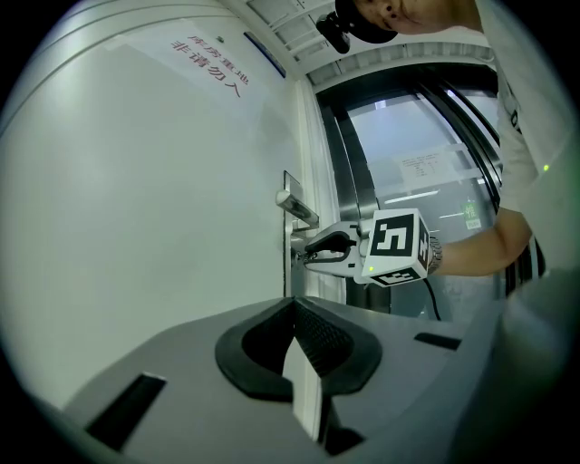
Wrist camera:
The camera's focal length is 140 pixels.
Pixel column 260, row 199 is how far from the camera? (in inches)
Roughly 8.9 inches.
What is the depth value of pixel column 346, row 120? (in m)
Roughly 0.833 metres.
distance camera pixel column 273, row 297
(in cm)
Roughly 21.4 centimetres.
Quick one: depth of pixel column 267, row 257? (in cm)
Roughly 22.1 centimetres.
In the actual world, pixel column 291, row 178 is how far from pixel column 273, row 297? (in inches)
Roughly 10.5 inches.
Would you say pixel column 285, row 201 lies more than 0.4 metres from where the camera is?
No.
